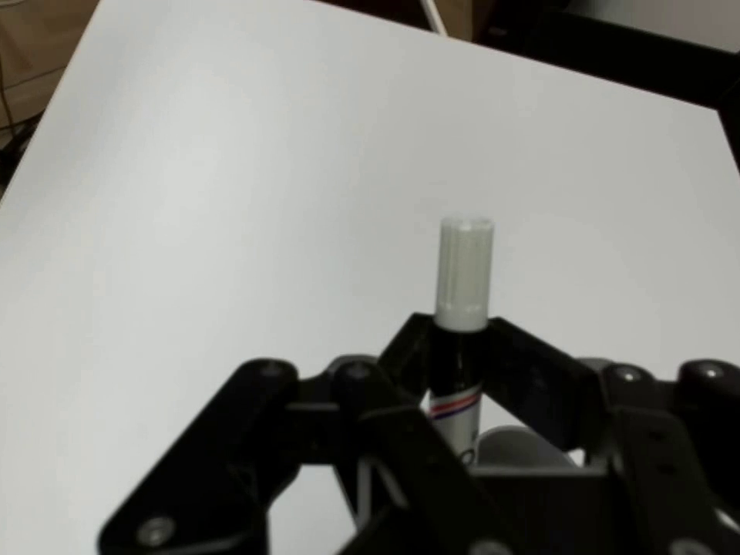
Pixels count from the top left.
1. What is the distance between the camera and the point at (304, 301)?
(A) 485 mm
(B) 961 mm
(C) 245 mm
(A) 485 mm
2. Need depth of the point at (365, 401) from the camera.
(A) 114 mm
(B) 185 mm
(A) 114 mm
3. Which of these two is further from the camera: the point at (467, 48), the point at (264, 60)?
(A) the point at (264, 60)
(B) the point at (467, 48)
(B) the point at (467, 48)
4. Estimate the distance between the camera and the point at (367, 334).
(A) 486 mm
(B) 229 mm
(A) 486 mm
